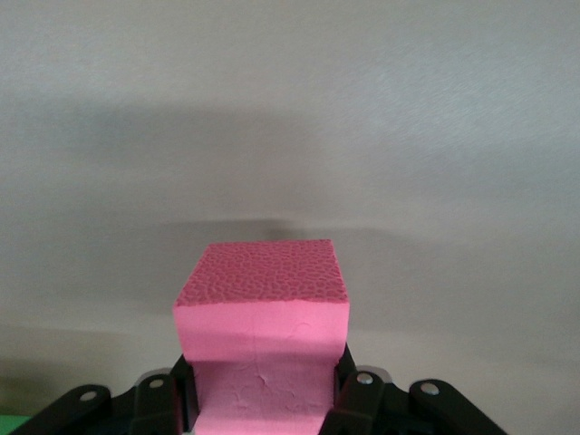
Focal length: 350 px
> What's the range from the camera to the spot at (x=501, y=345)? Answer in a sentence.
In this image, the depth of the spot at (x=501, y=345) is roughly 0.240m.
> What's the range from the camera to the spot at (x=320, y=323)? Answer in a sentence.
In this image, the depth of the spot at (x=320, y=323) is roughly 0.120m.
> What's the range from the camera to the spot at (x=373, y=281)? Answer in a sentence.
In this image, the depth of the spot at (x=373, y=281) is roughly 0.227m.
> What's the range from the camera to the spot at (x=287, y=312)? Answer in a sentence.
In this image, the depth of the spot at (x=287, y=312) is roughly 0.118m.
